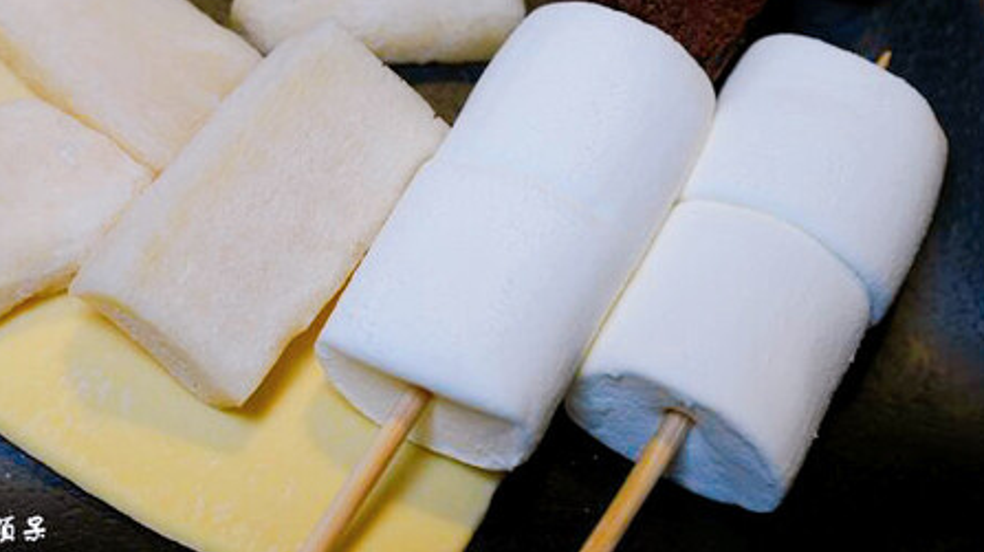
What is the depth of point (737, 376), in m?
0.196
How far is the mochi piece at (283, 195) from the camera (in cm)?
22.1
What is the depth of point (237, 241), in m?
0.215
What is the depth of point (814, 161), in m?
0.205
